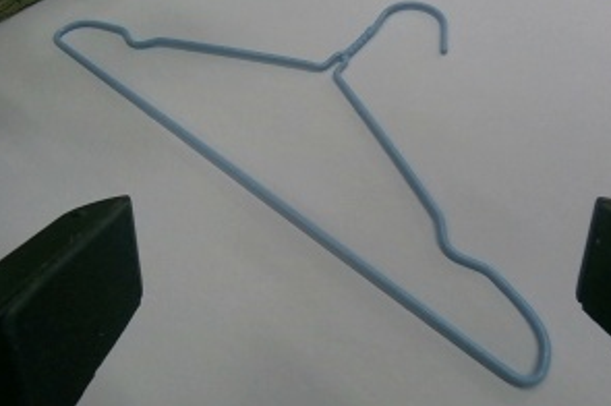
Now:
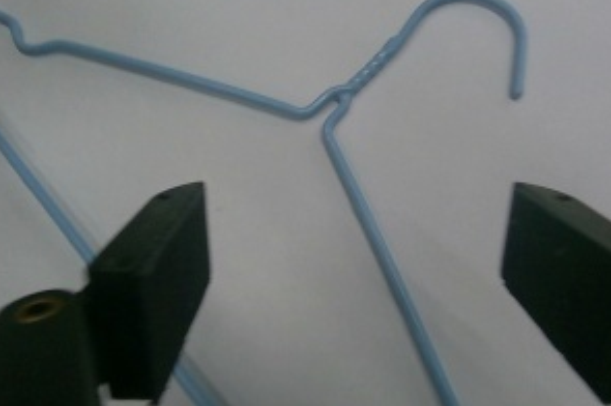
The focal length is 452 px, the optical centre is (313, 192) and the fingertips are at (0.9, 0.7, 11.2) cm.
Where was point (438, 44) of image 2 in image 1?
[397, 30]
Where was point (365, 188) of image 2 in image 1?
[363, 101]
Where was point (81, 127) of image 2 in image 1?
[180, 84]
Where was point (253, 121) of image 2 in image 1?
[290, 73]
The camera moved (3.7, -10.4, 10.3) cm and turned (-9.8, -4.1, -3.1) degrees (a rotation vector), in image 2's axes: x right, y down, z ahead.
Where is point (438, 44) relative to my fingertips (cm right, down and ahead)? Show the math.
Match in image 1: (397, 30)
Lens distortion: small
With the camera's turn undone = (397, 30) rotated by (9.8, 4.1, 3.1) degrees = (451, -61)
Shift in y = -61 - 44 = -105 px
Pixels from centre = -61 - 192 = -253 px
Depth = (focal length × move down - pixels from centre × move ahead) / shift = (452 × (-10.4) - (-253) × 10.3) / (-105) = (-4700.8 - (-2605.9)) / (-105) = -2094.9 / (-105) = 20.0 cm
Right of the camera = (x - centre x) × depth / focal length = (438 - 313) × 20.0 / 452 = 5.5 cm
Down from the camera = (y - centre y) × depth / focal length = (44 - 192) × 20.0 / 452 = -6.5 cm
From the fingertips = (right, down, depth) - fingertips = (5.5, -6.5, 20.0) - (0.9, 0.7, 11.2) = (4.6, -7.2, 8.8) cm
Is that point where the fingertips would close? no
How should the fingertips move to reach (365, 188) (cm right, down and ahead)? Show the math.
Match in image 1: (363, 101)
Lens distortion: small
With the camera's turn undone = (363, 101) rotated by (9.8, 4.1, 3.1) degrees = (407, 19)
Shift in y = 19 - 188 = -169 px
Pixels from centre = 19 - 192 = -173 px
Depth = (focal length × move down - pixels from centre × move ahead) / shift = (452 × (-10.4) - (-173) × 10.3) / (-169) = (-4700.8 - (-1781.9)) / (-169) = -2918.9 / (-169) = 17.3 cm
Right of the camera = (x - centre x) × depth / focal length = (365 - 313) × 17.3 / 452 = 2.0 cm
Down from the camera = (y - centre y) × depth / focal length = (188 - 192) × 17.3 / 452 = -0.2 cm
From the fingertips = (right, down, depth) - fingertips = (2.0, -0.2, 17.3) - (0.9, 0.7, 11.2) = (1.1, -0.9, 6.1) cm
Is that point where the fingertips would close? no
